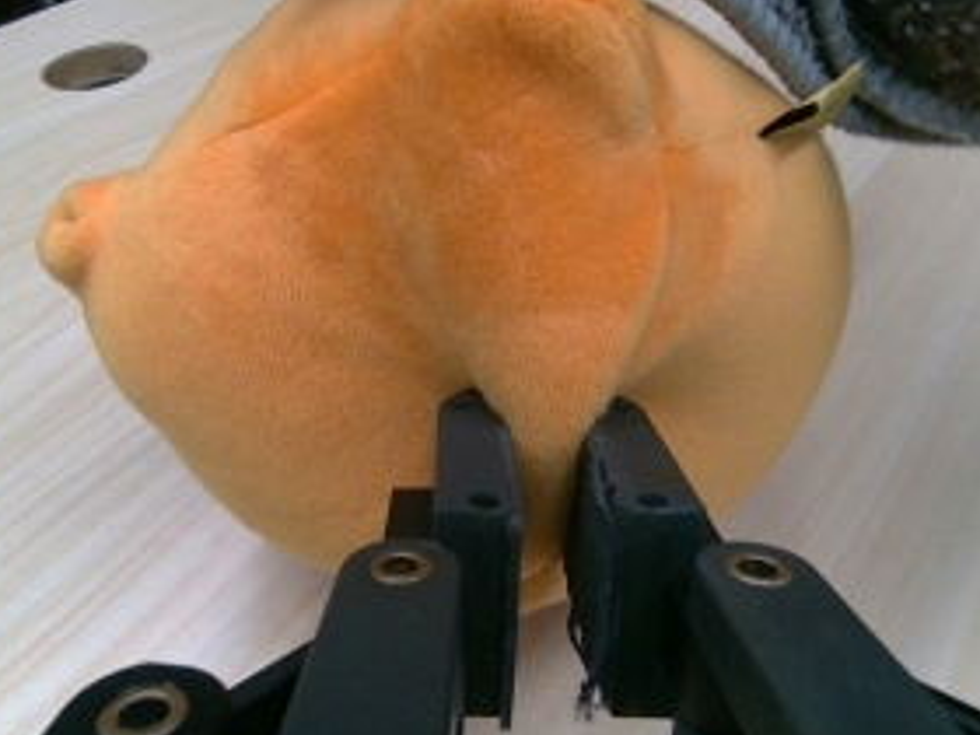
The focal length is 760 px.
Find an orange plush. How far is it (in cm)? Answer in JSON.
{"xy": [467, 194], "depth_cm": 9.1}
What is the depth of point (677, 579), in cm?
7.6
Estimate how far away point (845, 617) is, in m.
0.064
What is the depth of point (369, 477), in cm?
11.1
